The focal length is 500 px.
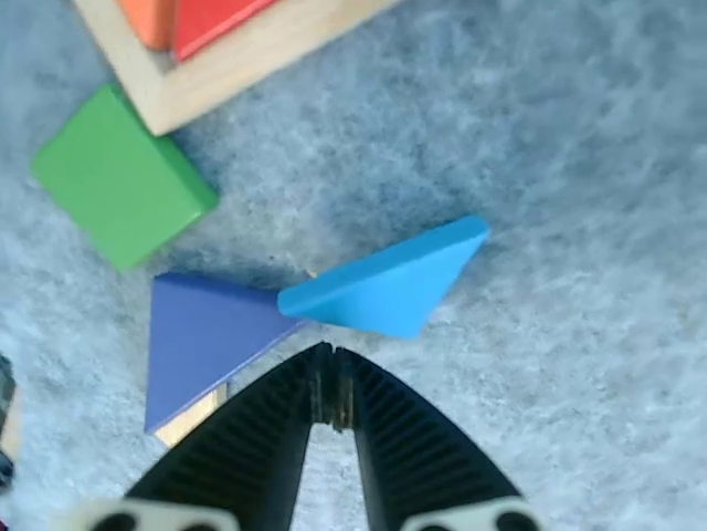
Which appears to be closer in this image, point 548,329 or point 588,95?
point 588,95

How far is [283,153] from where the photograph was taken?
11.6 cm

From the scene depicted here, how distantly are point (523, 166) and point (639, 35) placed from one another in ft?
0.099

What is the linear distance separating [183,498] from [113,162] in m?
0.079

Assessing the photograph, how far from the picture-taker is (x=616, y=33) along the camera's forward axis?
9.1cm

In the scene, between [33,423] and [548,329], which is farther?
[33,423]

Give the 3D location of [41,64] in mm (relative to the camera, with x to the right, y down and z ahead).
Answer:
(-79, -49, 122)

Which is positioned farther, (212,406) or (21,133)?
(212,406)

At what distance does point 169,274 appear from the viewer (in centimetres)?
13.4

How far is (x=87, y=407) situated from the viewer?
175mm

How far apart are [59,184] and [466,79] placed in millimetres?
100

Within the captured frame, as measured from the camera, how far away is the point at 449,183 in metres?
0.110

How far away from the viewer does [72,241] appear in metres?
0.143

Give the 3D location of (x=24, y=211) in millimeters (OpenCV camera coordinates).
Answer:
(-96, -15, 141)

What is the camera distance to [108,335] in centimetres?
15.7

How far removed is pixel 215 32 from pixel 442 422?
0.289 ft

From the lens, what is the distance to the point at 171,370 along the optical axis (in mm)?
138
